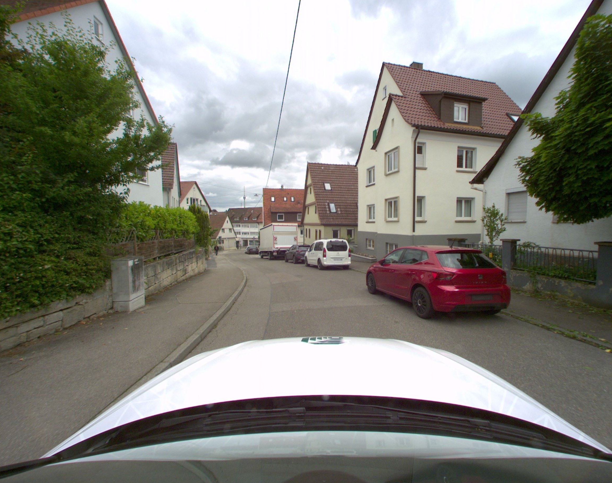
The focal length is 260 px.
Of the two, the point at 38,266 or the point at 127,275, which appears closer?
the point at 38,266

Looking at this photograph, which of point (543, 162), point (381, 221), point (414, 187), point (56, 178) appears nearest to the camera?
point (56, 178)

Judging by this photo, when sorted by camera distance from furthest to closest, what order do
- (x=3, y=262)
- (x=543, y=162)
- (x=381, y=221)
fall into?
(x=381, y=221), (x=543, y=162), (x=3, y=262)

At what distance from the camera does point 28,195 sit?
3.73 metres

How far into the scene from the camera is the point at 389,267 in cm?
635

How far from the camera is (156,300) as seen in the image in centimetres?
687

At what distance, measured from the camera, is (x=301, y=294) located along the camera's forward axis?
7.76 metres

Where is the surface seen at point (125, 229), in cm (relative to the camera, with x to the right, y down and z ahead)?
(-411, -28, 609)

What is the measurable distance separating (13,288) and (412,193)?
1411 centimetres

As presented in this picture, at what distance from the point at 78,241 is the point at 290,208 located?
42.7 m

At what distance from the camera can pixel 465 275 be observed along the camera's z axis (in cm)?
451

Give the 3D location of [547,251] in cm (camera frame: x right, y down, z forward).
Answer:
(751, 31, 755)

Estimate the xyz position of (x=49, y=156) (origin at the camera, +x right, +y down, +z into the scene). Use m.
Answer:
(-3.82, -1.26, 4.03)

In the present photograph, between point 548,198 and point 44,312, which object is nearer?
point 44,312

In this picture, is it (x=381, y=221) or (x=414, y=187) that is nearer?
(x=414, y=187)

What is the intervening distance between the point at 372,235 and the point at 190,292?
14494mm

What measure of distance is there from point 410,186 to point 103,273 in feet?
43.1

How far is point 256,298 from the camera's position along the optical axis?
7.56 m

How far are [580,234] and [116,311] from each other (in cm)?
1166

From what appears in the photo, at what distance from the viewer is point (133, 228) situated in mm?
6737

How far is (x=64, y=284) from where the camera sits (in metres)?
4.25

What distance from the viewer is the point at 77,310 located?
14.7 feet

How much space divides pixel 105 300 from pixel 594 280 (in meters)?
10.1
